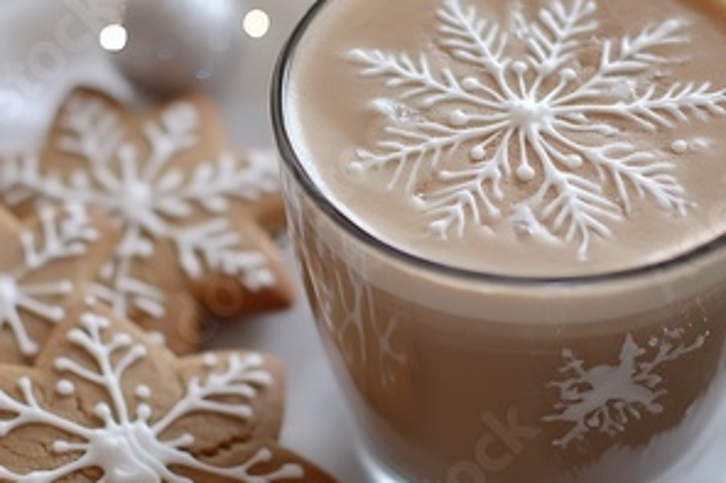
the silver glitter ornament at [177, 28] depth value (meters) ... 0.510
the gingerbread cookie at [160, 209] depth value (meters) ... 0.488
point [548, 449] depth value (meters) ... 0.418
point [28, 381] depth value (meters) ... 0.445
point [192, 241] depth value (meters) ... 0.481
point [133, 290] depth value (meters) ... 0.473
